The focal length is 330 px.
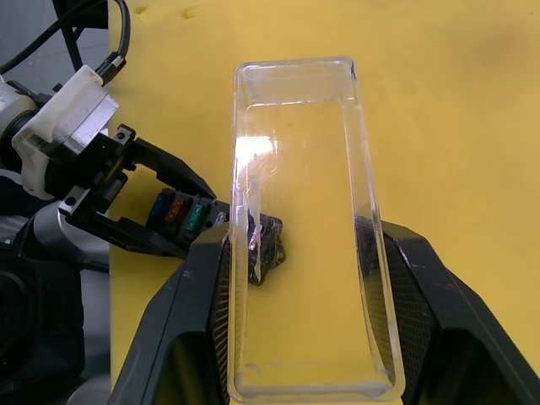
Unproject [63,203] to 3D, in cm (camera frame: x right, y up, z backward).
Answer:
(-13.0, -0.2, -20.6)

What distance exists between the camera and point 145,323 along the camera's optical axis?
61 millimetres

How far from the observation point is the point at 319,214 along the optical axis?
0.087 metres

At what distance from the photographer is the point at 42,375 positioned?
1.019ft

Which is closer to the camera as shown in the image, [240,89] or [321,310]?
[321,310]

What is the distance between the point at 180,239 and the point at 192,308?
0.167 meters

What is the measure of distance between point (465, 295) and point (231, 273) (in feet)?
0.165

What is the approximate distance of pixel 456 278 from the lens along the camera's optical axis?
0.067 metres

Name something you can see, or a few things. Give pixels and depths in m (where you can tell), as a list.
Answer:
- clear cover [304, 220]
- fuse box [195, 215]: 0.224 m

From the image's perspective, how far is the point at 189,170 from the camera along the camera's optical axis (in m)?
0.244

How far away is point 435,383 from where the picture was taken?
0.210 ft

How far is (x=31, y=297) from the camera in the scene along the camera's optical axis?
12.38 inches

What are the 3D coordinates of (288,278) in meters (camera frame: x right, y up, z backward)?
(0.004, -0.019, -0.078)

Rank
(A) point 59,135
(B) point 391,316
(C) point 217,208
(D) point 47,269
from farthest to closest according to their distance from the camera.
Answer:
(D) point 47,269 → (C) point 217,208 → (A) point 59,135 → (B) point 391,316

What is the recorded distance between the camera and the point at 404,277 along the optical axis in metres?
0.070

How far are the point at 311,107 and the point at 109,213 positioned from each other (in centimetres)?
21.9

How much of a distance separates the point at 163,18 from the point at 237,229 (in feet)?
1.257
